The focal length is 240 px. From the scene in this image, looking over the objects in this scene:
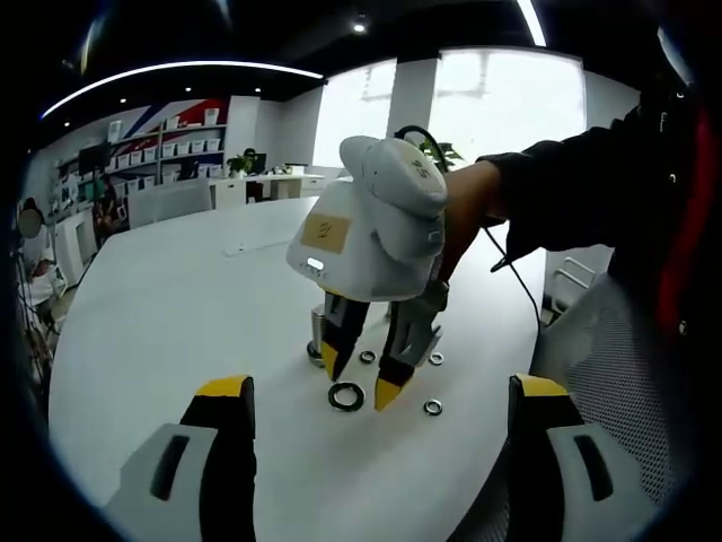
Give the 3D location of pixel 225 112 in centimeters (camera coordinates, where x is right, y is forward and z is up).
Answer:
(-271.2, 294.2, 297.9)

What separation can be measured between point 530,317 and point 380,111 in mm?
3242

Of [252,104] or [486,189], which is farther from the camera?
[252,104]

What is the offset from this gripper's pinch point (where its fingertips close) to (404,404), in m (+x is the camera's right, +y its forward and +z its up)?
(0.026, 0.093, -0.067)

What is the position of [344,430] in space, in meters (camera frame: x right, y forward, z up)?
(-0.026, 0.175, -0.134)

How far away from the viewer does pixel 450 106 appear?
6.667ft

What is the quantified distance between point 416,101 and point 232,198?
2333 millimetres

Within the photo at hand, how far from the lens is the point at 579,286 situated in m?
1.01

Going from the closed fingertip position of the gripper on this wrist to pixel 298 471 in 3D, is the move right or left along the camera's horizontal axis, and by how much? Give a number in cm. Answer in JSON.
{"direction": "left", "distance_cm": 6.2}

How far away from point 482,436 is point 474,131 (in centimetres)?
263.8

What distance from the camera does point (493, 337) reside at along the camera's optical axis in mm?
321

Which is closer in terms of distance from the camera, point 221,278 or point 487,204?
point 487,204

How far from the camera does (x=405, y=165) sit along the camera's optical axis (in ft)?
0.26

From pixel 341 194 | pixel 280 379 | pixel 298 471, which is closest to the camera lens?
pixel 341 194

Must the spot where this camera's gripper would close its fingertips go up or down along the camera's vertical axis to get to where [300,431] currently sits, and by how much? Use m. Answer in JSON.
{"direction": "down", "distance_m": 0.074}

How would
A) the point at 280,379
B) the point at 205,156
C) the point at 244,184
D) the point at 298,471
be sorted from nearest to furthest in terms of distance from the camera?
the point at 298,471 → the point at 280,379 → the point at 244,184 → the point at 205,156

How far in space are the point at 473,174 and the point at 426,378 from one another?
0.21 metres

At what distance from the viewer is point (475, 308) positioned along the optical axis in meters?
0.39

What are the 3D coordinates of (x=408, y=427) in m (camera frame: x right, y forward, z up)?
(0.032, 0.185, -0.138)

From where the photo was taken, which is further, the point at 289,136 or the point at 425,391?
the point at 289,136

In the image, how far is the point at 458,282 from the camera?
48.3 cm

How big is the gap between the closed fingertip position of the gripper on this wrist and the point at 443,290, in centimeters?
7.3

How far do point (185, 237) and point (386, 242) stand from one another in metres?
0.72

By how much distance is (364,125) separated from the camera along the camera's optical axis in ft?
9.46

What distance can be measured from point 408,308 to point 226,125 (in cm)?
478.0

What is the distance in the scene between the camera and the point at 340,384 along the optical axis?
0.726 ft

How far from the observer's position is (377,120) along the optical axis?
274.2cm
